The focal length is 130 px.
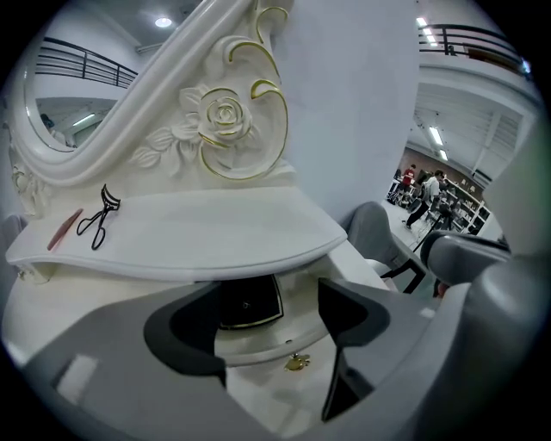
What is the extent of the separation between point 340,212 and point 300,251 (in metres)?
0.317

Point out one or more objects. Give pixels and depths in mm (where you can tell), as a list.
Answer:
- gold knob [296,363]
- curler [101,215]
- stick [65,228]
- carved rose [226,114]: 114 mm

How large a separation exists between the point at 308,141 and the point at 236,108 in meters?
0.149

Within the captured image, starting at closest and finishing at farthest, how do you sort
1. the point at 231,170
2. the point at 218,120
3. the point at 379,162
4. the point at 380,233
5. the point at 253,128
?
the point at 218,120 < the point at 253,128 < the point at 231,170 < the point at 379,162 < the point at 380,233

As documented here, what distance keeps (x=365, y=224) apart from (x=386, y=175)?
0.192 m

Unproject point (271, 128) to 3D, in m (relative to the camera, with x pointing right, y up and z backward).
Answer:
(-0.002, 0.119, -0.153)

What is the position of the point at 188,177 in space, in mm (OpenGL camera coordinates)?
(-115, 57, -156)

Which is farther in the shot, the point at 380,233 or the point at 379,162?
the point at 380,233

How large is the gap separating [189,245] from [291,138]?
219mm

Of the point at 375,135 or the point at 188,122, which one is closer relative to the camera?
the point at 188,122

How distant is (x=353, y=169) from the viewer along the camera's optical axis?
0.290 metres

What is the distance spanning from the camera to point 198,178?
162 millimetres

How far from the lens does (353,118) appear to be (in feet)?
0.684

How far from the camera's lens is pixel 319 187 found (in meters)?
0.288

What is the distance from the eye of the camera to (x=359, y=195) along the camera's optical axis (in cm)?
35.9

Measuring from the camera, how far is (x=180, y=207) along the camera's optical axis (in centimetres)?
13.9

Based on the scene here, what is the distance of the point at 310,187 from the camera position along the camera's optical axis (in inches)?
10.95

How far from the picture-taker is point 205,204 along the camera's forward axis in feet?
0.493
